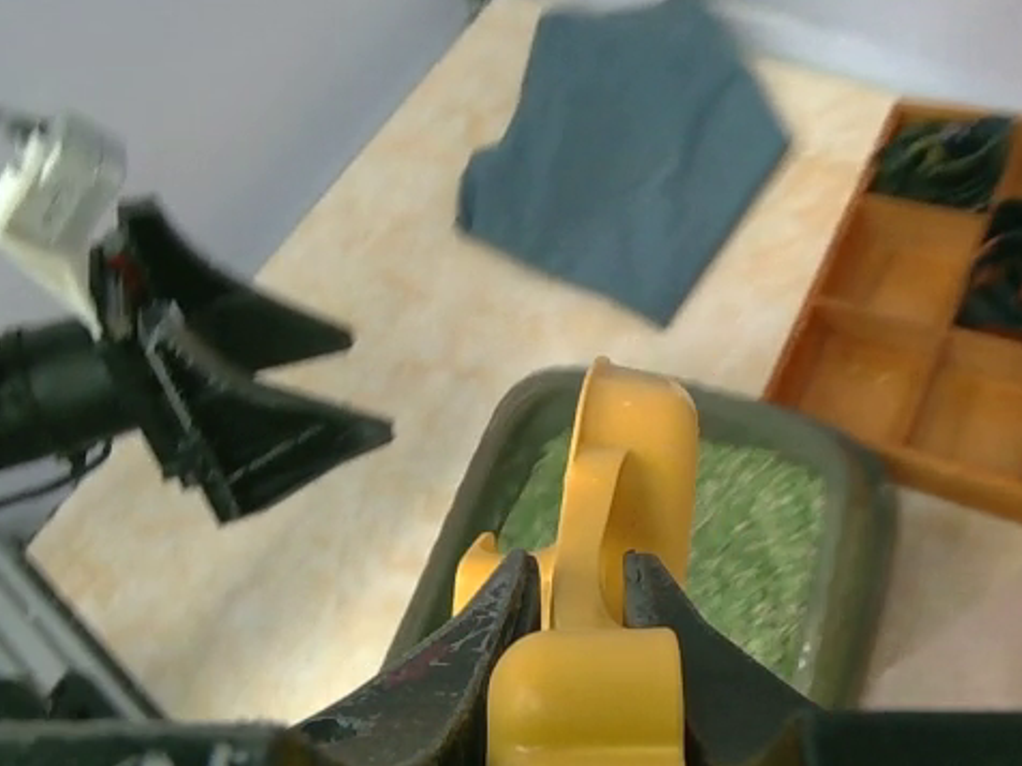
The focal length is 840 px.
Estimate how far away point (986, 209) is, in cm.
53.6
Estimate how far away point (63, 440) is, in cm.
35.3
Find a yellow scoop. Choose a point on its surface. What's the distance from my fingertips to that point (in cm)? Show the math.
Where the fingertips would meet: at (588, 565), depth ≈ 14.9 cm
Yellow scoop: at (578, 732), depth ≈ 7.2 cm
Ahead = object depth − fingertip depth = 7.2 − 14.9 = -7.7 cm
Right of the fingertips ≈ 0.1 cm
Down from the fingertips ≈ 0.4 cm
Straight-line distance = √(ahead² + right² + down²) = √((-7.7)² + 0.1² + 0.4²) = 7.7 cm
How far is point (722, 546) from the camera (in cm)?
52.4
